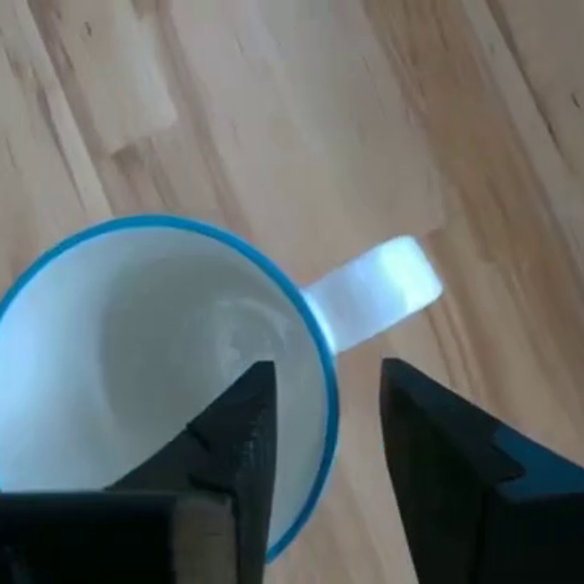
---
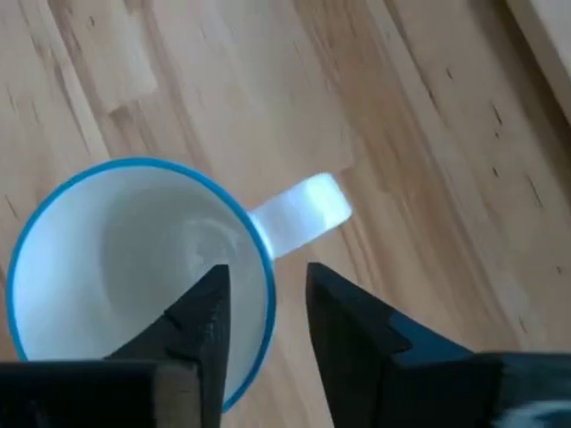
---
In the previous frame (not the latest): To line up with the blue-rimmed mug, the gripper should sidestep left.
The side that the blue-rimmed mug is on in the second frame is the left.
